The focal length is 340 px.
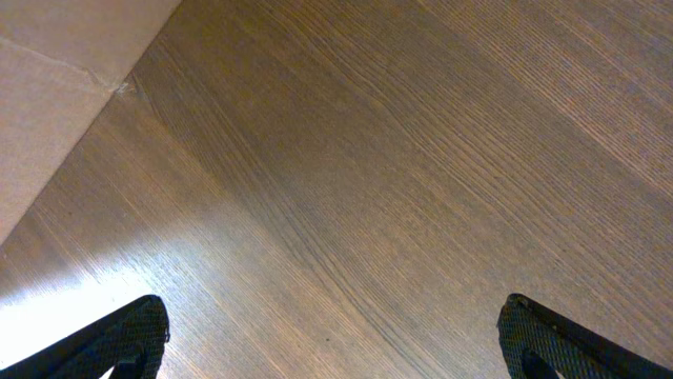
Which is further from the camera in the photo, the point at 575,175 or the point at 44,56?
the point at 44,56

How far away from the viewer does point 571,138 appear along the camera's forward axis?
1.011ft

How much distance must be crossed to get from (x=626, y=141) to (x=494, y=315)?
0.195 meters

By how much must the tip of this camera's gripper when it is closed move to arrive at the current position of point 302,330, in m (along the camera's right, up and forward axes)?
(-0.037, -0.113, 0.264)

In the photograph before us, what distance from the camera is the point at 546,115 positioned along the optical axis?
0.313 metres

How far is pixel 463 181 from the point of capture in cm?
32.7

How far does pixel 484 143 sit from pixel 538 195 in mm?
68

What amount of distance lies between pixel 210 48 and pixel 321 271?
276 millimetres

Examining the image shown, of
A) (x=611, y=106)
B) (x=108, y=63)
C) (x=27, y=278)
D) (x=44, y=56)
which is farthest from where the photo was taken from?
(x=27, y=278)

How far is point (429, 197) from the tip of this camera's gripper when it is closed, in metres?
0.256

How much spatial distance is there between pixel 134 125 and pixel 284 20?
0.713ft

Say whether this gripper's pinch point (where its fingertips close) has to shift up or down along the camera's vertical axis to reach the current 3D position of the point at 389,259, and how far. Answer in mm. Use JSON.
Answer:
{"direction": "down", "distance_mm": 35}

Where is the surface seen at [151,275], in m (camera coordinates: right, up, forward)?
(-0.219, -0.099, 0.398)

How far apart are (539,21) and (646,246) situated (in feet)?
0.730

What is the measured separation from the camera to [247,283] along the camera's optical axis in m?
0.372

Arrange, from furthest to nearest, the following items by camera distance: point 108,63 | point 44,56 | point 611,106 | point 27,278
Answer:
point 27,278 → point 108,63 → point 44,56 → point 611,106

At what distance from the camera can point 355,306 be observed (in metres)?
0.347

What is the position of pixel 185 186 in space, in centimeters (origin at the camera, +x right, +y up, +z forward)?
(-17.5, 0.4, 38.9)

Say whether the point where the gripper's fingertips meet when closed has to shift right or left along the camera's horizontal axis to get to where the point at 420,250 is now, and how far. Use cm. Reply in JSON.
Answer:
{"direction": "right", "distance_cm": 8.1}

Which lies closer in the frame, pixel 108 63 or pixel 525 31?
pixel 525 31

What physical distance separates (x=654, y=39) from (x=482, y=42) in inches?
5.57

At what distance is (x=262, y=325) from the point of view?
0.368 meters

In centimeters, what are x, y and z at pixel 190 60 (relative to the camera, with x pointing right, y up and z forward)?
(-16.9, 14.9, 38.9)

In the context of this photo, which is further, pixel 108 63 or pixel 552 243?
pixel 108 63

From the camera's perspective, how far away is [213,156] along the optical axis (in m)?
0.382

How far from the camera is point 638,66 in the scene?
29.8 cm

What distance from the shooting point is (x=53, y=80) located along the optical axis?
352mm
